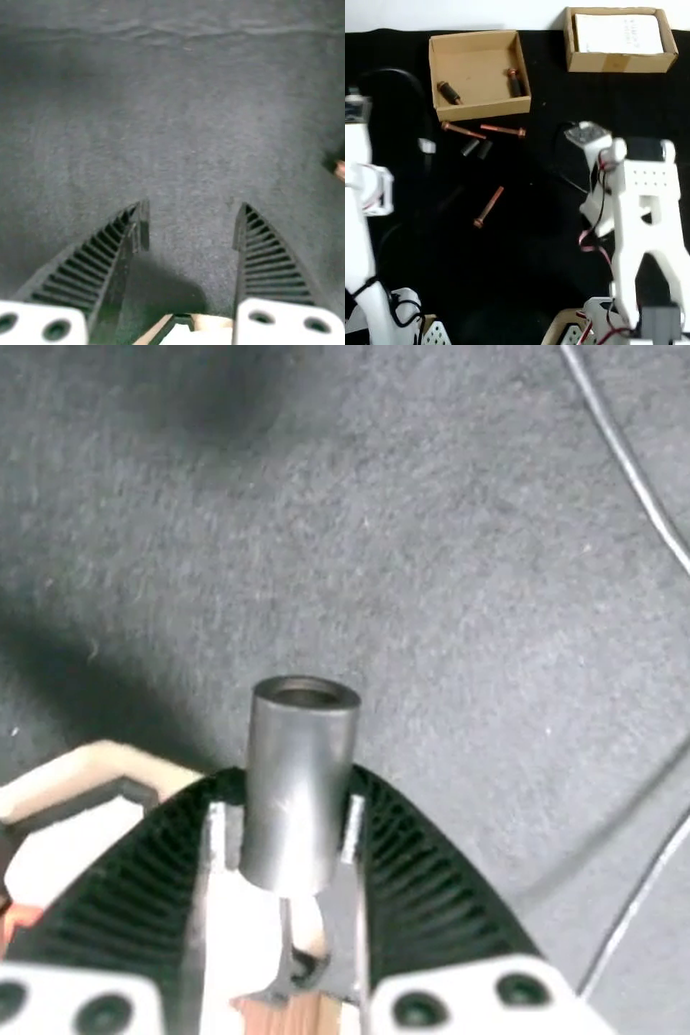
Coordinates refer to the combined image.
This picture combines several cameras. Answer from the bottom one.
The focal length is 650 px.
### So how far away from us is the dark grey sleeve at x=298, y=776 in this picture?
10.9 centimetres.

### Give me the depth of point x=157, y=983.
7.8 centimetres.

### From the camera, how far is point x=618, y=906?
25.3 centimetres.

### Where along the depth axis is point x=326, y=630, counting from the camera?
19.2 centimetres.

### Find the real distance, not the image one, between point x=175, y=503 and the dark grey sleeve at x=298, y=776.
9.7 centimetres.

